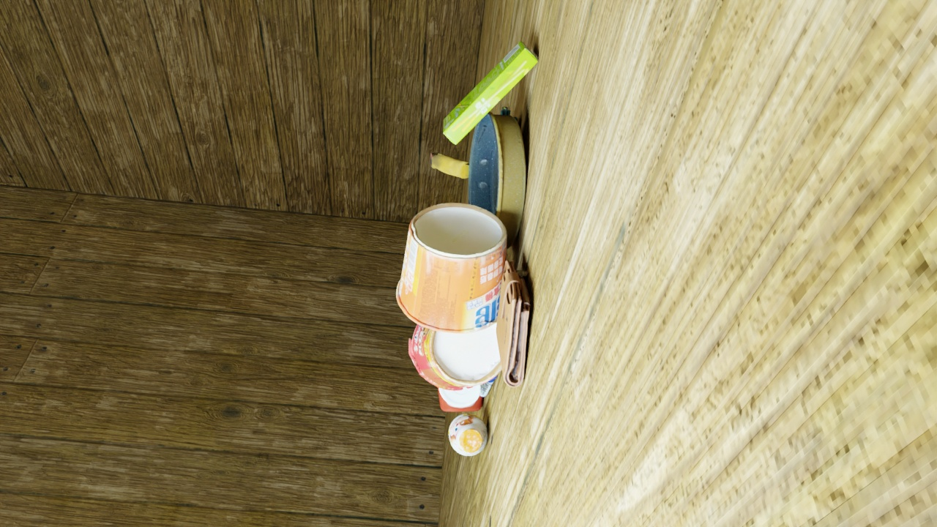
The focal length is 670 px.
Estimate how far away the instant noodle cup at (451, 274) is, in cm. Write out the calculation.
Endpoints: (451, 203), (451, 331)
Actual size ≈ 16.3 cm
Size in the image = 331 - 203 = 128 px
Distance = focal length × actual size / size in the image = 670 × 16.3 / 128 = 85.3 cm
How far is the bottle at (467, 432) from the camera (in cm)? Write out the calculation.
Endpoints: (467, 413), (467, 456)
Actual size ≈ 6.8 cm
Size in the image = 456 - 413 = 43 px
Distance = focal length × actual size / size in the image = 670 × 6.8 / 43 = 106.0 cm
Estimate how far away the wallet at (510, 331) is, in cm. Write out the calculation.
Endpoints: (514, 269), (506, 384)
Actual size ≈ 13.4 cm
Size in the image = √((514 - 506)² + (384 - 269)²) = 115 px
Distance = focal length × actual size / size in the image = 670 × 13.4 / 115 = 78.1 cm
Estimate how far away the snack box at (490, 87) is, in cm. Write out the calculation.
Endpoints: (530, 49), (445, 136)
Actual size ≈ 16.7 cm
Size in the image = √((530 - 445)² + (136 - 49)²) = 122 px
Distance = focal length × actual size / size in the image = 670 × 16.7 / 122 = 91.7 cm
